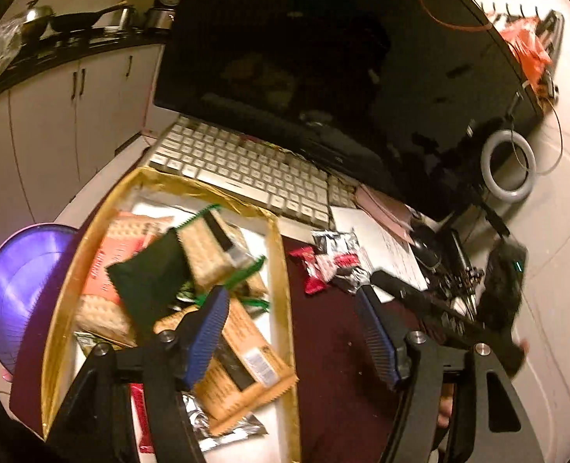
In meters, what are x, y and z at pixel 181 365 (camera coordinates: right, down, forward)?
(-0.035, 0.045, 0.066)

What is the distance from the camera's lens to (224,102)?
1.103ft

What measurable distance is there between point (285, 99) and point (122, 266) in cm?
32.5

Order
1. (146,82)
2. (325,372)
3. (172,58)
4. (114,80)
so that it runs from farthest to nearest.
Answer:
(146,82), (114,80), (172,58), (325,372)

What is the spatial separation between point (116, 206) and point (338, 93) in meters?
0.337

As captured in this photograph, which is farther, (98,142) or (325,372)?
(98,142)

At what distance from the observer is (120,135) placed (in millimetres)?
1119

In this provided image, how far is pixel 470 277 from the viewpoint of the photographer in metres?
0.362

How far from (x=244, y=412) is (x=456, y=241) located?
0.520 m

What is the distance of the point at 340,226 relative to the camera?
0.358m

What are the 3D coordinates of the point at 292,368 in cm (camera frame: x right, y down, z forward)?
(0.5, 11.0, 17.1)

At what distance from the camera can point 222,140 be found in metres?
0.347

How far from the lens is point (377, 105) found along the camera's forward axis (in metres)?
0.330

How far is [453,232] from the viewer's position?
450 mm

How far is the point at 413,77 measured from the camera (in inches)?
11.09

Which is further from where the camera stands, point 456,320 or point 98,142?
point 98,142

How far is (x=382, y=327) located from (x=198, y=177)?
0.932 ft

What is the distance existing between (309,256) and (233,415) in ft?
0.692

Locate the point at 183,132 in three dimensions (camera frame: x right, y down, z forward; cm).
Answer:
(-15.6, -15.0, 32.1)

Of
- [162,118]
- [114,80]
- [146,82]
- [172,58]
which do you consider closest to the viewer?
[172,58]

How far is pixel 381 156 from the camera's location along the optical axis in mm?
407

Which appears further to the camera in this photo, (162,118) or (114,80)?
(162,118)

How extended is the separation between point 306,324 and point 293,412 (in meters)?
0.110
